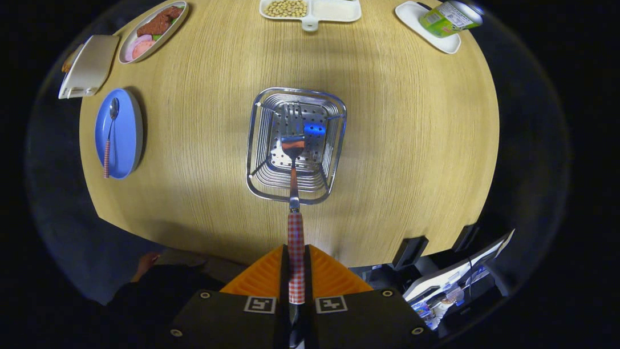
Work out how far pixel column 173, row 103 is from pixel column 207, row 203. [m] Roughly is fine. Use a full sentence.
Pixel column 173, row 103 and pixel column 207, row 203 are 0.20 m apart.
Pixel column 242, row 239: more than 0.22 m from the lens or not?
Yes
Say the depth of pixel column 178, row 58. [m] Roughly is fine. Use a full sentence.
Along the camera's viewing axis, pixel column 178, row 58 is 0.19 m out.
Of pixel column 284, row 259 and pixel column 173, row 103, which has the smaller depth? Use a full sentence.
Comparing pixel column 284, row 259 with pixel column 173, row 103, the nearer to the camera is pixel column 284, row 259.
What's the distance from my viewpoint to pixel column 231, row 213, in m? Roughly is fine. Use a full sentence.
In this image, the depth of pixel column 231, row 213 is roughly 0.28 m.
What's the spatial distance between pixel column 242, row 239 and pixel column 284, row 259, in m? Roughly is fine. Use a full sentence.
Measured point to point, pixel column 242, row 239 and pixel column 284, row 259 are 0.22 m apart.
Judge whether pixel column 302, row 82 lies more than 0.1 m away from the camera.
Yes
